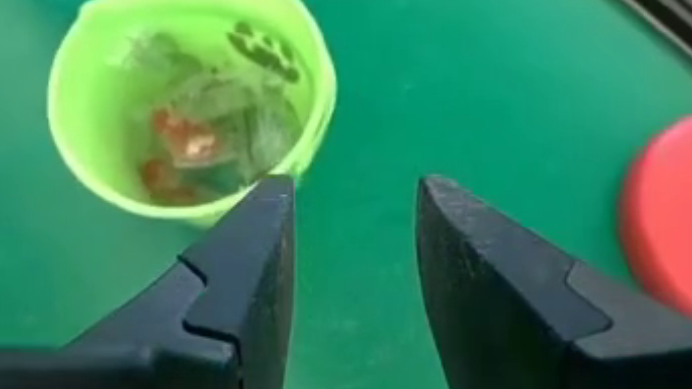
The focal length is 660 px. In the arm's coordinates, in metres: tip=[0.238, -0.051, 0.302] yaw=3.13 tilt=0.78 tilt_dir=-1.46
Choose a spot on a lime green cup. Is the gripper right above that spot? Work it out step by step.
Lime green cup: pixel (237, 21)
Where the gripper would land: (386, 341)
Gap right in the image ~ -0.083 m
Gap up in the image ~ 0.184 m
Image right, in the arm's axes = (cos(yaw), sin(yaw)) = (cos(3.13), sin(3.13)) = (-1.000, 0.012)
Image up, in the arm's axes = (-sin(yaw), cos(yaw)) = (-0.012, -1.000)
Move = gap right * image right + gap up * image up = -0.083 * (-1.000, 0.012) + 0.184 * (-0.012, -1.000) = (0.081, -0.185) m
Goal = tip + move = (0.238, -0.051) + (0.081, -0.185) = (0.319, -0.236) m
Length of the move = sqrt(0.081**2 + (-0.185)**2) = 0.202 m
Lined up (within 0.02 m)? 0.202 >= 0.02, so no
